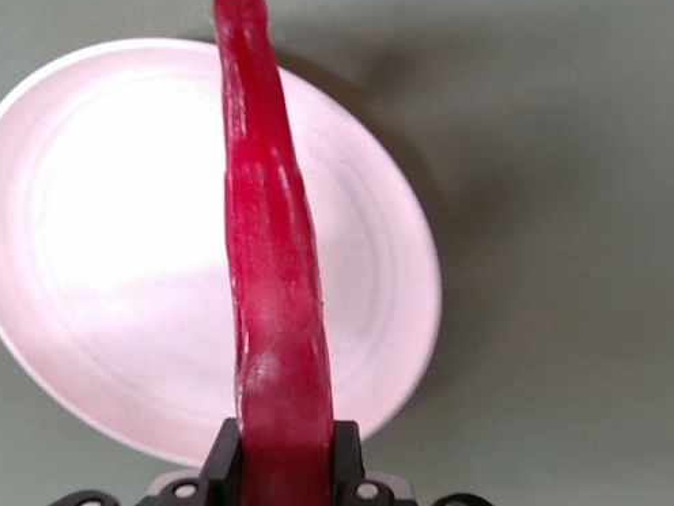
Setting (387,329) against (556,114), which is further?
(387,329)

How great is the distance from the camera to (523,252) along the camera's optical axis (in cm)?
22.0

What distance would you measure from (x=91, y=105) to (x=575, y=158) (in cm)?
18.4

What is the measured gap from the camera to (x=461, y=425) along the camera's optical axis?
26.5cm

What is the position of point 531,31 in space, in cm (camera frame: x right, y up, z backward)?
(6.7, 7.6, -18.3)

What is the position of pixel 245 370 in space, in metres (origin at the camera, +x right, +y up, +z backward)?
(-0.023, -0.030, -0.133)

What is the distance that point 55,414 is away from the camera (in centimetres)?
29.5

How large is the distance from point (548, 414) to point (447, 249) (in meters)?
0.101

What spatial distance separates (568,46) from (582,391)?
0.154 meters

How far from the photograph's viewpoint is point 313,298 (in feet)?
0.436

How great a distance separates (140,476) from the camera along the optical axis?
12.22 inches

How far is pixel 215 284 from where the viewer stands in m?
0.233

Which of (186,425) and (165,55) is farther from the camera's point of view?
(186,425)

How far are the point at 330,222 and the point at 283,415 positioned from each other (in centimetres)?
9.8

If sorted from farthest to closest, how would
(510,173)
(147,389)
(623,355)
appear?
(147,389)
(623,355)
(510,173)

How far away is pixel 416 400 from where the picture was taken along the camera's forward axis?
26.1cm

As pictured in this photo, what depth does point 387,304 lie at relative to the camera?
0.724 ft

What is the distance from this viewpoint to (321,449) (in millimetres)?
133

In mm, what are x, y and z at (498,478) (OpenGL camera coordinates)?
(84, -118, -278)

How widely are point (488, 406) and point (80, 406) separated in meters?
0.198

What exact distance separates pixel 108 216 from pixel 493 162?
16.1 centimetres

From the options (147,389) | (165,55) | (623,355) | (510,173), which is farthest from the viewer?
(147,389)

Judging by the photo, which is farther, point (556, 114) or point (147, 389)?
point (147, 389)
